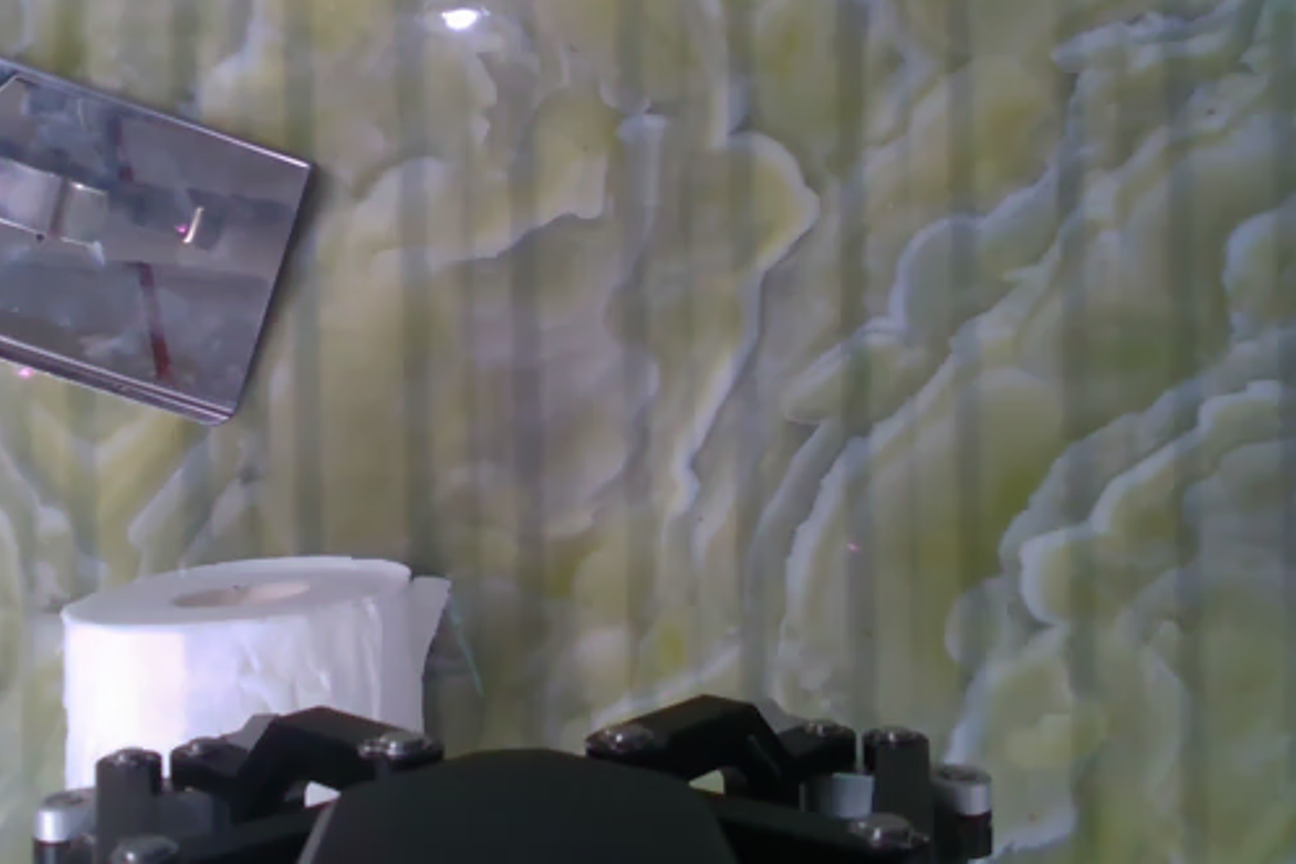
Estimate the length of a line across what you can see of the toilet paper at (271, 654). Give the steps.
Physical size ~ 12.6 cm
Opposite edges: (66, 690), (435, 627)
Apparent size = sqrt((435 - 66)**2 + (690 - 627)**2) = 374 px
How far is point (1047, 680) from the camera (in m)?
0.429
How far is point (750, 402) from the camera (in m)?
0.428
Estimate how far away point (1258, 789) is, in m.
0.430
